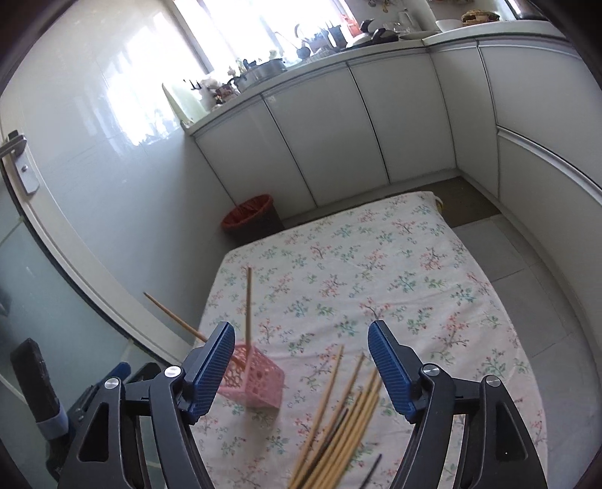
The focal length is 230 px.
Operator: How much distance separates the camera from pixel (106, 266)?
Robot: Approx. 17.8 inches
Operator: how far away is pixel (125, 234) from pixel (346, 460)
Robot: Approx. 29.3 inches
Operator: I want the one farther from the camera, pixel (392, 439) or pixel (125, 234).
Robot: Pixel (125, 234)
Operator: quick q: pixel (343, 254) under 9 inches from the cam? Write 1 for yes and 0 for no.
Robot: 0
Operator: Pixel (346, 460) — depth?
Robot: Approx. 8.2 inches
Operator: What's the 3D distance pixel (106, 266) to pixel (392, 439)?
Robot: Approx. 27.9 inches
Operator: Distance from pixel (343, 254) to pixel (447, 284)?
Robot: Approx. 9.0 inches
